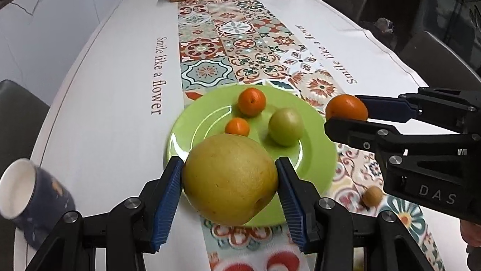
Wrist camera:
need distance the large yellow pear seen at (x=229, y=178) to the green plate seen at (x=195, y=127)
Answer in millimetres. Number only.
211

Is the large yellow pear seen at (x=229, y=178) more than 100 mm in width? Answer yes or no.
No

